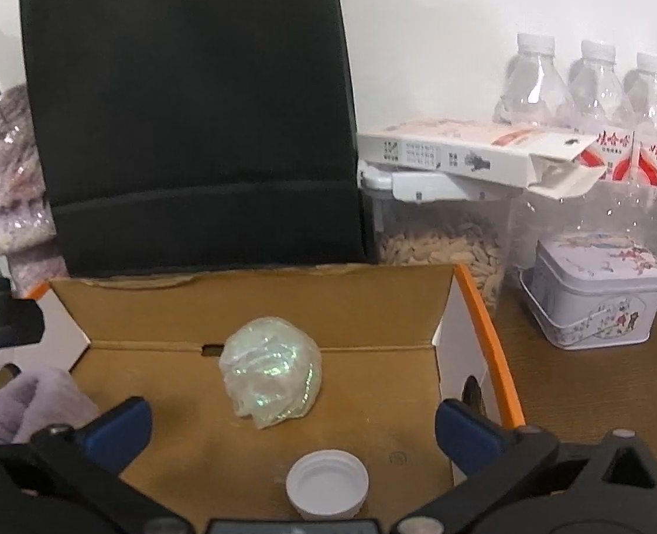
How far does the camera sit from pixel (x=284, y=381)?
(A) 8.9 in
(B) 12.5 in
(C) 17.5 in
A
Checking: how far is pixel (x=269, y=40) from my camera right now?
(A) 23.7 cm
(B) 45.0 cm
A
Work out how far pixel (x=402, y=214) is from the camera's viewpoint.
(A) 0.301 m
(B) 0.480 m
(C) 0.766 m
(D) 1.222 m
A
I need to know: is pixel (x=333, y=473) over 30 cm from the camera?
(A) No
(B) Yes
A
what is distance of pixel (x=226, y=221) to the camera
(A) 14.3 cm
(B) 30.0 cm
B
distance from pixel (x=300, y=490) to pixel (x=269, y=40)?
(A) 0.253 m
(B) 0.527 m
A
